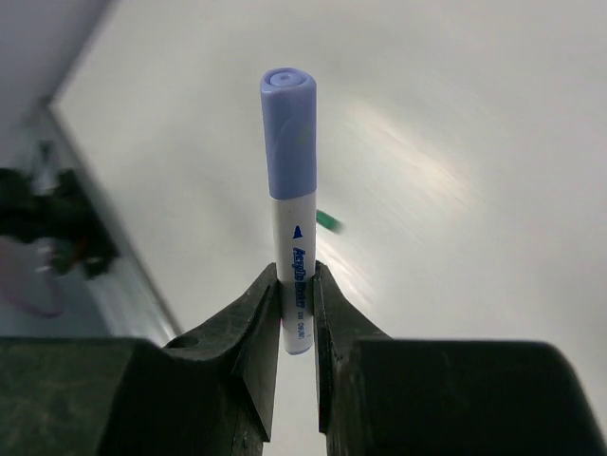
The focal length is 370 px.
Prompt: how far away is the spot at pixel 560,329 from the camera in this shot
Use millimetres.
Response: Roughly 292 mm.

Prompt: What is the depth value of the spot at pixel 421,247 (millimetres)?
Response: Roughly 348 mm.

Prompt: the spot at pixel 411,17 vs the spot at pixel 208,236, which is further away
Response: The spot at pixel 208,236.

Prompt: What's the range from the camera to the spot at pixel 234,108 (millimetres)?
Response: Roughly 472 mm.

